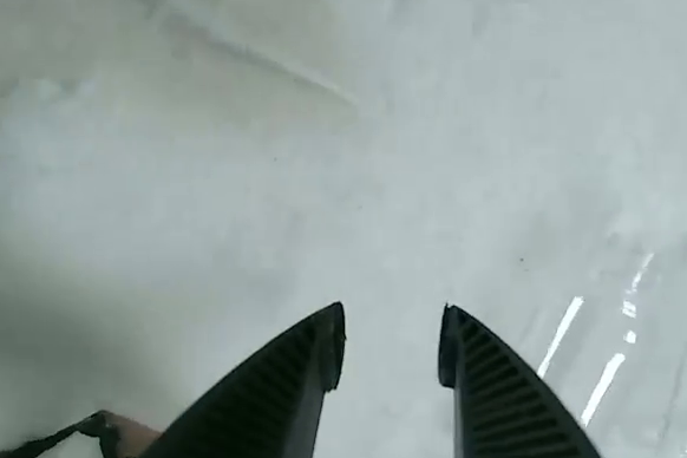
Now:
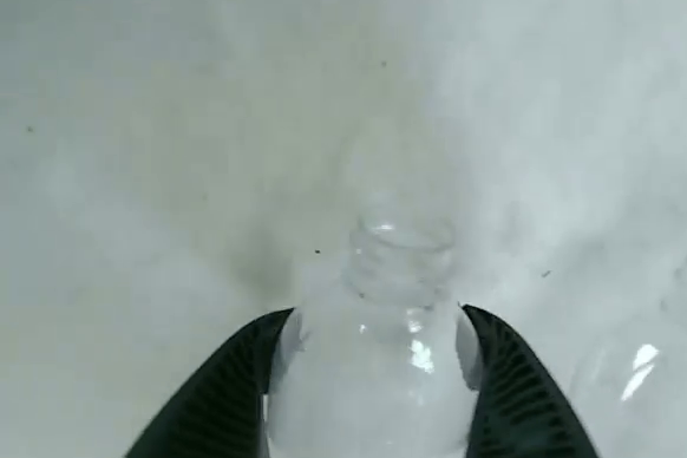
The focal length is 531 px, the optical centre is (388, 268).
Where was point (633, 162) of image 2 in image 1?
out of view
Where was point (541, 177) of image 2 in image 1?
[651, 213]
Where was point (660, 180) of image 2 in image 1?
out of view
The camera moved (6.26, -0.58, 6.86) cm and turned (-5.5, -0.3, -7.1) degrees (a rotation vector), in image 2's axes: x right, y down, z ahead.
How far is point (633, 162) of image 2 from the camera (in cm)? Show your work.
Match in image 1: out of view, so can't triangulate
Estimated depth ≈ 11.5 cm
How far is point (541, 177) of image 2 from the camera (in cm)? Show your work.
Match in image 1: (651, 213)
Lens distortion: small
Corrected for the turn = (651, 213) rotated by (5.5, 0.3, 7.1) degrees = (666, 195)
Parallax in x = 666 - 541 = 125 px
Pixels from centre = 666 - 388 = 278 px
Depth = (focal length · move right - pixels from centre · move ahead) / parallax = (531 · 6.26 - 278 · 6.86) / 125 = (3324.06 - 1907.08) / 125 = 1416.98 / 125 = 11.3 cm
